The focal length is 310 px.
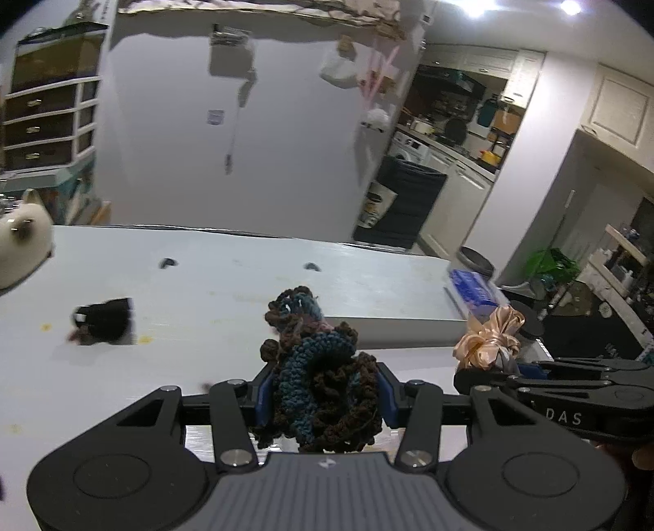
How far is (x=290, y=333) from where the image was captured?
12.8cm

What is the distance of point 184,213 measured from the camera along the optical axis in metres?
1.11

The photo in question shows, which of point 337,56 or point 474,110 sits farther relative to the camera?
point 474,110

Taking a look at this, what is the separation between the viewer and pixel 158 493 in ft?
0.14

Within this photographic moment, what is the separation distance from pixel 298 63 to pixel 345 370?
1112 millimetres

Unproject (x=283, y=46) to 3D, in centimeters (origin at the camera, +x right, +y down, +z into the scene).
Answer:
(-14.7, -86.6, 77.2)

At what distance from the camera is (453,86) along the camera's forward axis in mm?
2279

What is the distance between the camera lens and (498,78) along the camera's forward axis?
1.66 meters

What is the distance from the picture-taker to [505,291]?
66.54 inches

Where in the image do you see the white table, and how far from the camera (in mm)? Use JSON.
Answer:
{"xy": [229, 286], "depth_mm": 464}

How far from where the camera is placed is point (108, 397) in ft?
0.87

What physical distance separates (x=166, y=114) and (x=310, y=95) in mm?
525

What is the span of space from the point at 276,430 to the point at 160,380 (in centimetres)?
26.3

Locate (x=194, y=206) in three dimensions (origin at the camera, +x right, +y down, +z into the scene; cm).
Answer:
(-52.5, -36.9, 110.3)

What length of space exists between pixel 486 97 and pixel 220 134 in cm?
269.6

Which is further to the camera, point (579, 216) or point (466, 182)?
point (466, 182)

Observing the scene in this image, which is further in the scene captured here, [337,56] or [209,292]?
[337,56]

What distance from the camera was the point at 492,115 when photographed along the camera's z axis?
2.16 m
